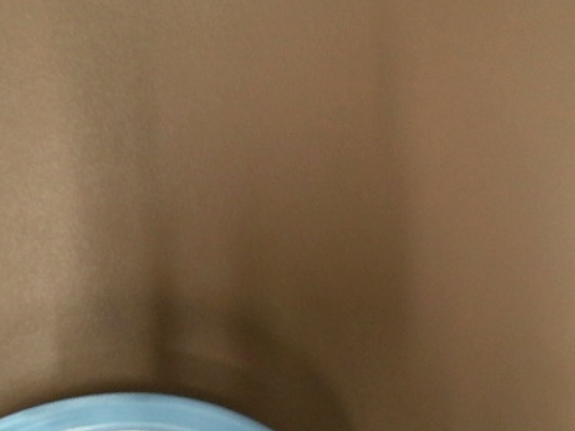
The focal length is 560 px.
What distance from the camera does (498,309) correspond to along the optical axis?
9.76 inches

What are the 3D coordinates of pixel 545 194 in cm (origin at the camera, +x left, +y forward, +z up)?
(-12.0, 25.5, 1.0)

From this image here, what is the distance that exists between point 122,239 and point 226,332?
0.054 meters

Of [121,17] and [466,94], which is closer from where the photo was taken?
[121,17]

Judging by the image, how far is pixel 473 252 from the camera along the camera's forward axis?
24.6cm

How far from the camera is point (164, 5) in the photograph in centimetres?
22.4

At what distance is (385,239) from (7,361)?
0.156 meters

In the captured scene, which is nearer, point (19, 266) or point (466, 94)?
point (19, 266)

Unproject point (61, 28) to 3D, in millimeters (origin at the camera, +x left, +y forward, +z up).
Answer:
(84, 216, 69)

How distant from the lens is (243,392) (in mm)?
224

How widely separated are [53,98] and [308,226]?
0.354ft

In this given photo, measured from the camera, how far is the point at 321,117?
235 millimetres

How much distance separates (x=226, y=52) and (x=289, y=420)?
0.152 metres

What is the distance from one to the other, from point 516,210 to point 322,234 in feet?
0.304

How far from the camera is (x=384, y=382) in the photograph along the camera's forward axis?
23.6 cm

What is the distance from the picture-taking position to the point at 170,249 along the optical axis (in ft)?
0.723

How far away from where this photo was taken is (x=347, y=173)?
23.6 centimetres

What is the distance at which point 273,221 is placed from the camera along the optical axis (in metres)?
0.229

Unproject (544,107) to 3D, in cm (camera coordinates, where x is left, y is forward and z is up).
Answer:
(-11.9, 25.6, 5.0)

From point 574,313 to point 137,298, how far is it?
0.199 m

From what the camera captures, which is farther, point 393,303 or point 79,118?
point 393,303
